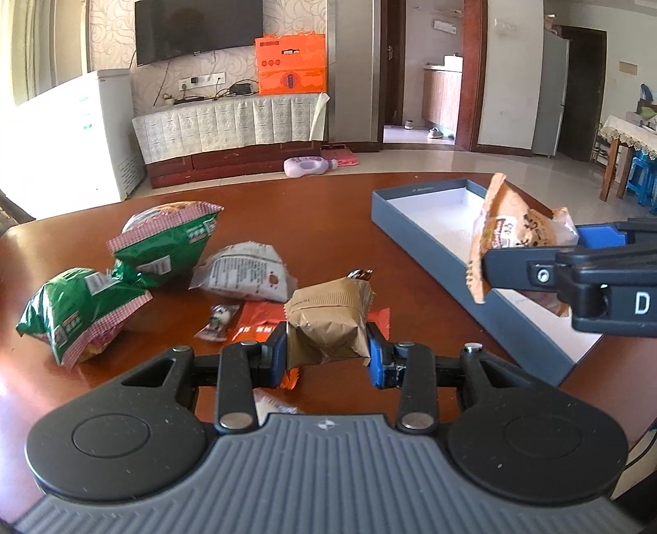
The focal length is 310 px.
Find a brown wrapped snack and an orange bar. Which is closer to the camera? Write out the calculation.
Brown wrapped snack: pixel (329, 318), depth ≈ 13.8 cm
Orange bar: pixel (259, 327), depth ≈ 22.4 cm
Comparison: 13.8 < 22.4
Answer: brown wrapped snack
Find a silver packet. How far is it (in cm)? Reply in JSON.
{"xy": [246, 269], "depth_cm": 26.5}
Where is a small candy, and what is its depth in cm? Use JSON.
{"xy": [218, 323], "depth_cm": 23.8}
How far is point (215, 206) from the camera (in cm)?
27.8
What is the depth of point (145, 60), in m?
1.567
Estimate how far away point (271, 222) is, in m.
0.405
